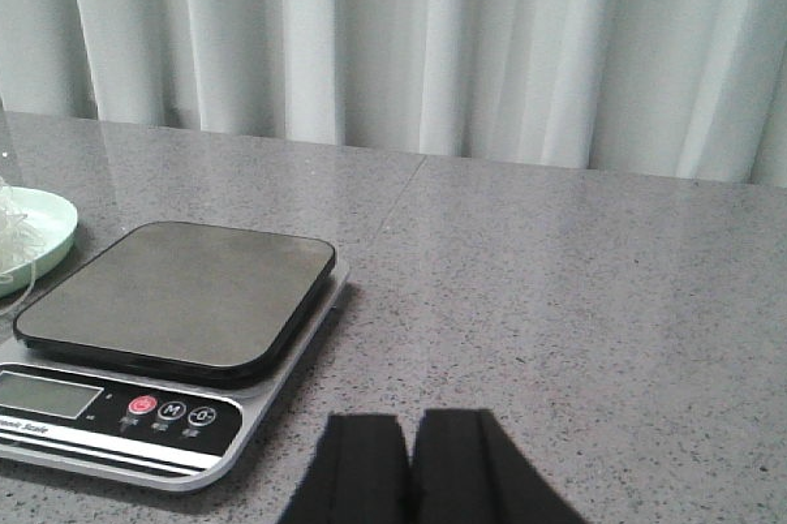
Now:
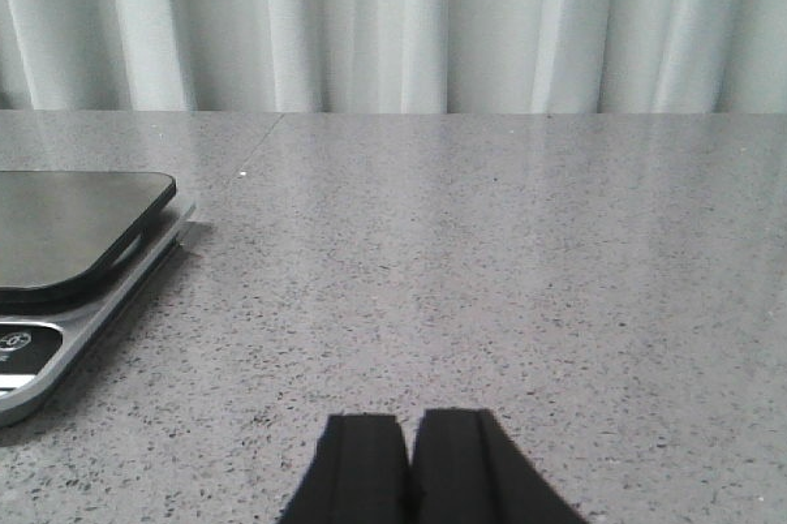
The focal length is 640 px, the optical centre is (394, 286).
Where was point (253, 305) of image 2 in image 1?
[397, 388]
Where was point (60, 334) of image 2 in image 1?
[240, 413]
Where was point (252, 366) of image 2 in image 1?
hidden
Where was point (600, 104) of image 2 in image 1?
[753, 174]
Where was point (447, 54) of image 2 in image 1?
[596, 110]
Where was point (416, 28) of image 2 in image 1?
[567, 84]
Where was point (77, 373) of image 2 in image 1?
[247, 443]
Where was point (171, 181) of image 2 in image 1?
[332, 252]
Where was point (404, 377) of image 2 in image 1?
hidden
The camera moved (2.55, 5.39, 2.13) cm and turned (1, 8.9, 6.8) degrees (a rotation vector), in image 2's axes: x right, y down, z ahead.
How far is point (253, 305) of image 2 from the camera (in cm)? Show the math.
Same point in image 1: (397, 388)
Lens distortion: small
Corrected for the turn = (397, 388) rotated by (-1, -8.9, -6.8) degrees = (310, 405)
Disparity in y = 405 - 305 = 100 px
Pixels from centre = 405 - 286 = 119 px
Depth = (focal length * move down - pixels from centre * move ahead) / disparity = (640 * 5.39 - 119 * 2.13) / 100 = (3449.6 - 253.47) / 100 = 3196.13 / 100 = 32.0 cm
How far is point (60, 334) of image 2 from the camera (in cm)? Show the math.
Same point in image 1: (240, 413)
Lens distortion: small
Corrected for the turn = (240, 413) rotated by (-1, -8.9, -6.8) degrees = (147, 456)
Disparity in y = 456 - 334 = 122 px
Pixels from centre = 456 - 286 = 170 px
Depth = (focal length * move down - pixels from centre * move ahead) / disparity = (640 * 5.39 - 170 * 2.13) / 122 = (3449.6 - 362.1) / 122 = 3087.5 / 122 = 25.3 cm
